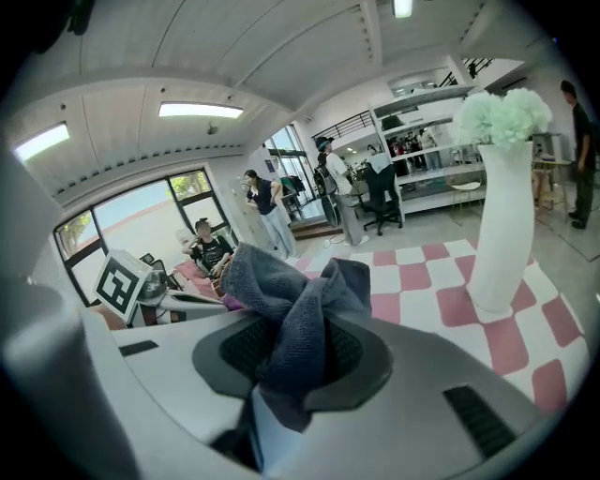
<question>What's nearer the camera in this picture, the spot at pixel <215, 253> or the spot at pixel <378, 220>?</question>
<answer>the spot at pixel <215, 253></answer>
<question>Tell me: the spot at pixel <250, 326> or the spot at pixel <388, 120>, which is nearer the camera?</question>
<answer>the spot at pixel <250, 326></answer>
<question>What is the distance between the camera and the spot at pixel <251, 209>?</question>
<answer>310 centimeters</answer>
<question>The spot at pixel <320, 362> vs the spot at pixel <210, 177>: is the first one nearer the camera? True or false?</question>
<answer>true</answer>
